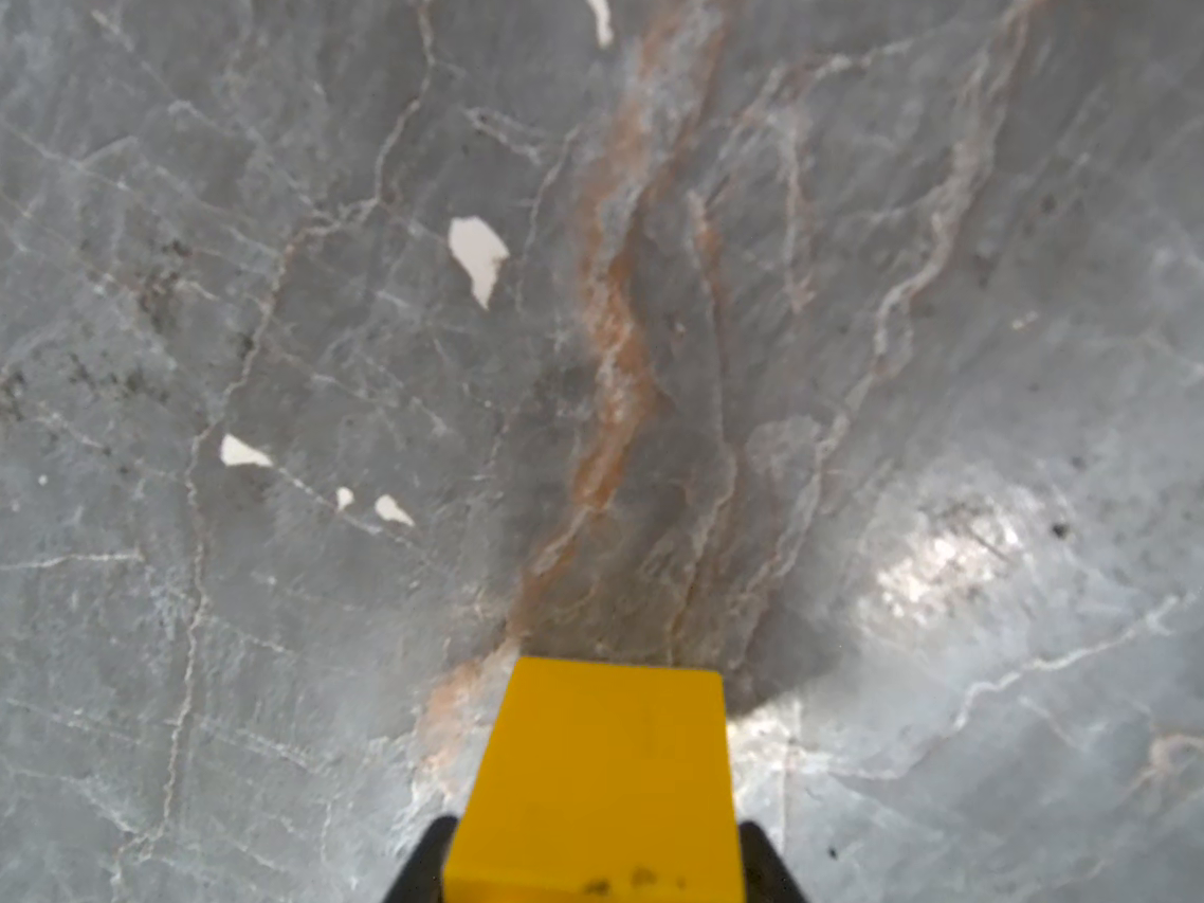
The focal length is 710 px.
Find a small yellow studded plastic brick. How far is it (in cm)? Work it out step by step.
Pixel: (595, 888)
Edges: (444, 869), (741, 869)
Size in pixels = 741 - 444 = 297 px
Physical size ≈ 3.2 cm
Distance = focal length · physical size / size in pixels = 710 · 3.2 / 297 = 7.6 cm
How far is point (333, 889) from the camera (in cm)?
13.3
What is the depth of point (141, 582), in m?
0.12
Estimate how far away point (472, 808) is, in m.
0.08
